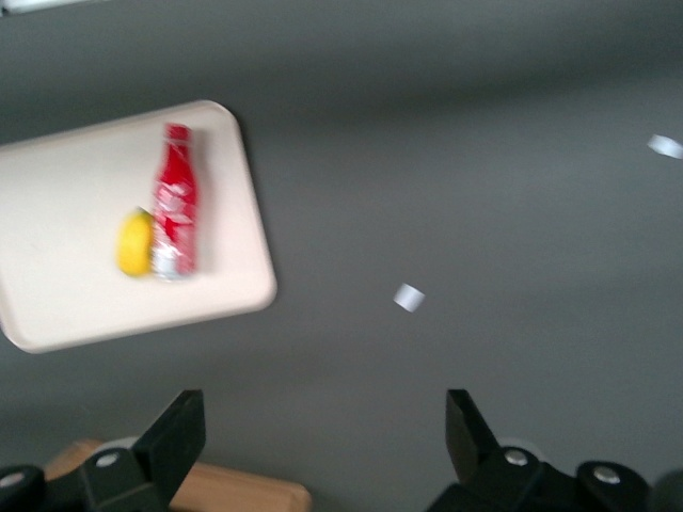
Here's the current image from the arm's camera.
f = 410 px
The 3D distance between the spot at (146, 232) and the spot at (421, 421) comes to 43.9 centimetres.
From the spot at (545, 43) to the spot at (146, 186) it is 53.6 centimetres.
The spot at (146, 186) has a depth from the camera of 53.4 centimetres.
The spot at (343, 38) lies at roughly 50.7 centimetres from the camera.
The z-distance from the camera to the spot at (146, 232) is 49.6 centimetres.
